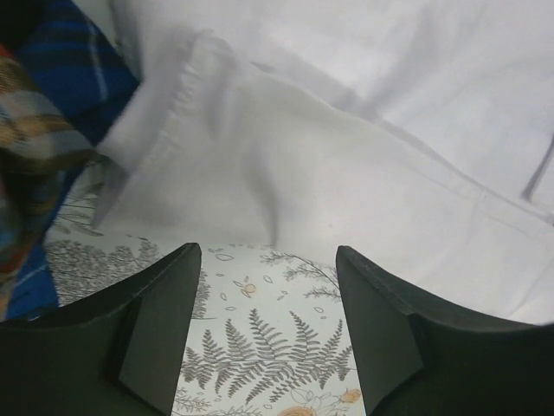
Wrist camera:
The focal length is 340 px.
(1) Measure the point at (140, 295) to the point at (273, 315), straight line. I need it in m.
Solution: Around 0.177 meters.
(2) Measure the point at (168, 73) to the point at (547, 308), straight line. I need it in m.
Solution: Around 0.369 meters.
(3) Measure the point at (156, 305) to the point at (456, 162), straight line. I need it in m.
Solution: Around 0.213 meters.
(4) In this image, which is closer: the point at (547, 308) or the point at (140, 295)?
Solution: The point at (140, 295).
(5) Which has more distance from the camera: the point at (156, 305) or the point at (168, 73)?
Solution: The point at (168, 73).
(6) Next: depth of the point at (273, 315) minus depth of the point at (118, 324). I need it in m.
Solution: Around 0.180 meters.
(7) What is the depth value of the point at (456, 162)? I need it in m.
Solution: Around 0.226 meters.
